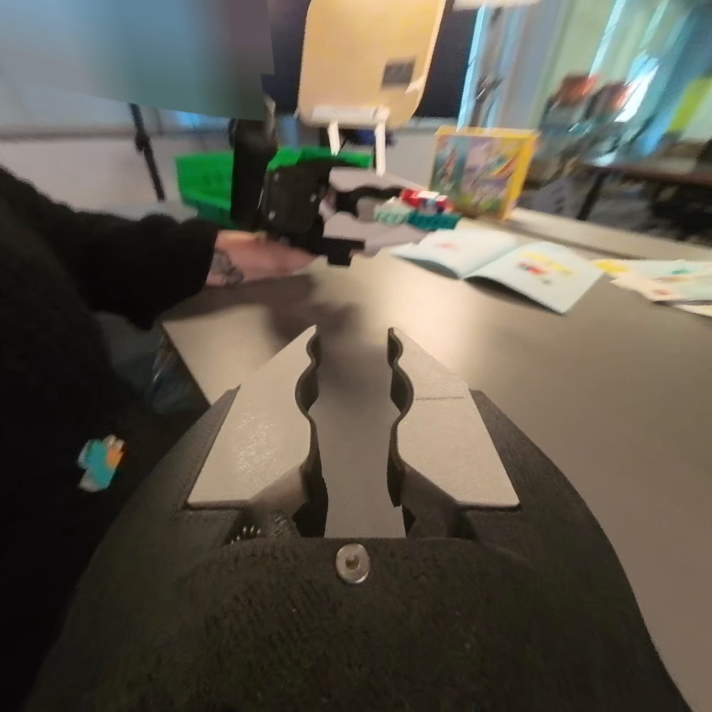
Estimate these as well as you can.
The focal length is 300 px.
Operator: Has the assembly at pixel [419, 210] got more than 0.64 metres of space between it and the camera?
a: Yes
b: No
Robot: b
Operator: Looking at this photo, what's the depth of the spot at [45, 537]?
a: 0.06 metres
b: 0.11 metres
Robot: b
Operator: How far into the scene is the open instruction booklet at pixel [497, 266], counting from the camera?
a: 0.22 metres
b: 0.39 metres
Robot: b
Operator: The spot at [198, 373] further away than the spot at [485, 423]?
a: No
b: Yes
Robot: b
Operator: Camera distance of the table at pixel [539, 385]?
a: 0.12 metres
b: 0.23 metres
Robot: b
Operator: closer one? the spot at [517, 231] / the spot at [557, 200]
a: the spot at [517, 231]
b: the spot at [557, 200]
Robot: a
Operator: Which lies at the greater depth: the spot at [45, 149] or the spot at [681, 582]?
a: the spot at [681, 582]
b: the spot at [45, 149]
Robot: b
